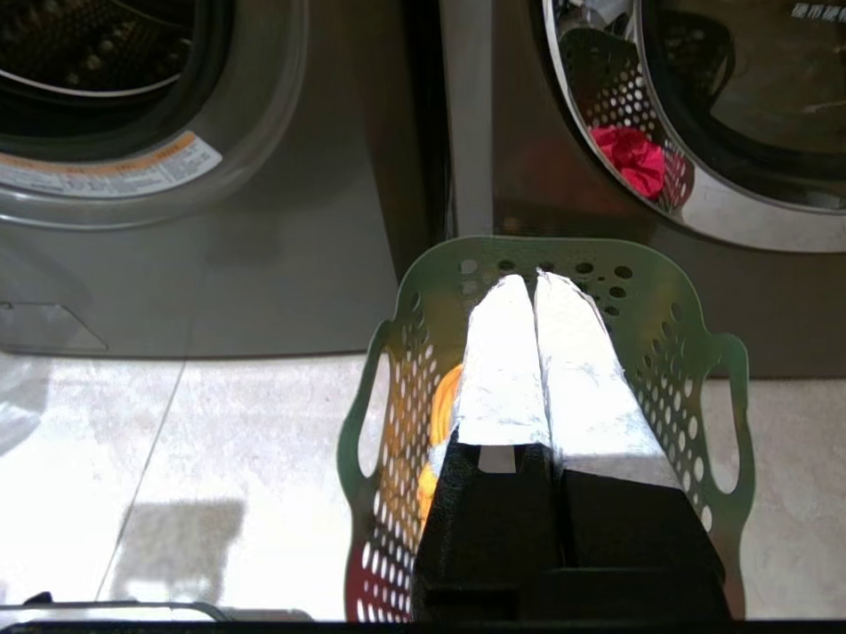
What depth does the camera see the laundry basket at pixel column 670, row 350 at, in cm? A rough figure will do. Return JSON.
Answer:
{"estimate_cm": 56}
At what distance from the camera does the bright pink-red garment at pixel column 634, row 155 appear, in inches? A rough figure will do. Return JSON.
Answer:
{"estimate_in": 19}
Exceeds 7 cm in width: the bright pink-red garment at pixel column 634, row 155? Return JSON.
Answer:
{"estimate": false}
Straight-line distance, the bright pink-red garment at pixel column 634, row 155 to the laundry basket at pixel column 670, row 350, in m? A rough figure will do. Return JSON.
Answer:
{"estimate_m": 0.19}
